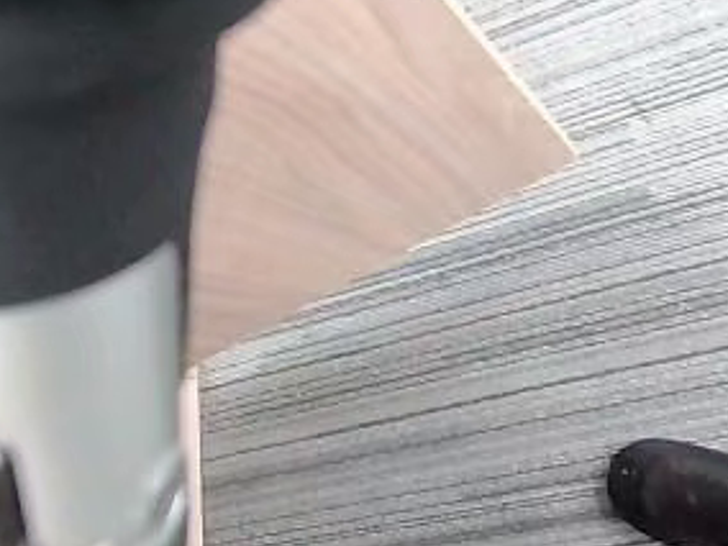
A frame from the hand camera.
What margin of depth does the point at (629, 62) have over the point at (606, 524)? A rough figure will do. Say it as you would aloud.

ten centimetres

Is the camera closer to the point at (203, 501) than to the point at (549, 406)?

no

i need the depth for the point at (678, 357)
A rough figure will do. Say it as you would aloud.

sixty-seven centimetres

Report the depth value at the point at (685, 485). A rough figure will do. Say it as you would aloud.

sixty centimetres

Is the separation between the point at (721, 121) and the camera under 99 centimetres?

yes

